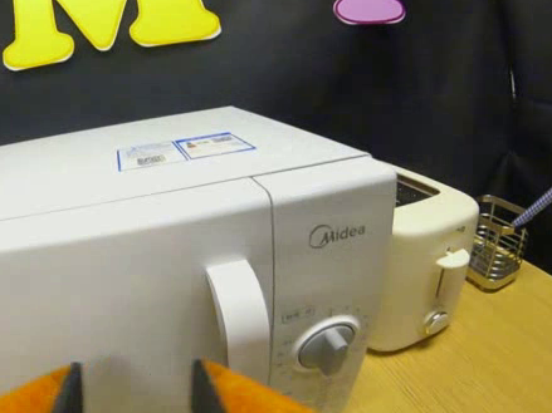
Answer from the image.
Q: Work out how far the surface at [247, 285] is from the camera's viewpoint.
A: 16.2 cm
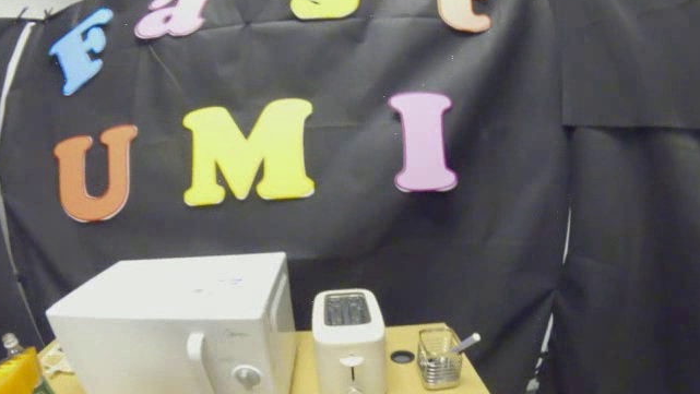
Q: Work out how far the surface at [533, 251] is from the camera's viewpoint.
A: 94.9 cm
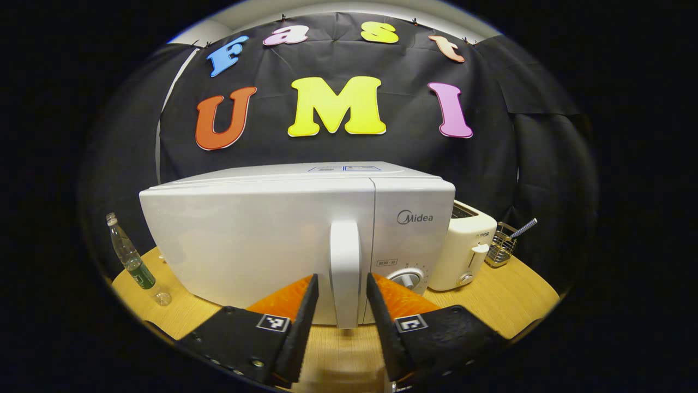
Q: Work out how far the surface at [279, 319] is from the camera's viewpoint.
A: 6.7 cm
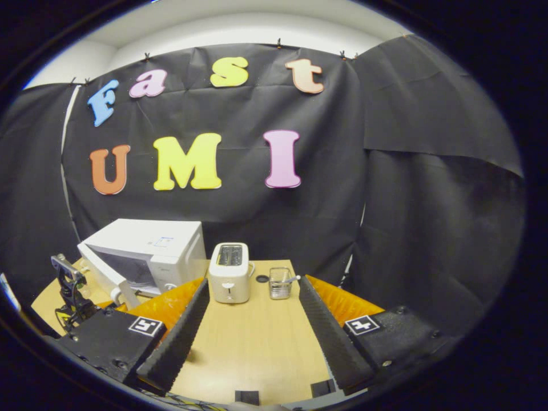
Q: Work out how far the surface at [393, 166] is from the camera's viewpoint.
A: 69.6 cm
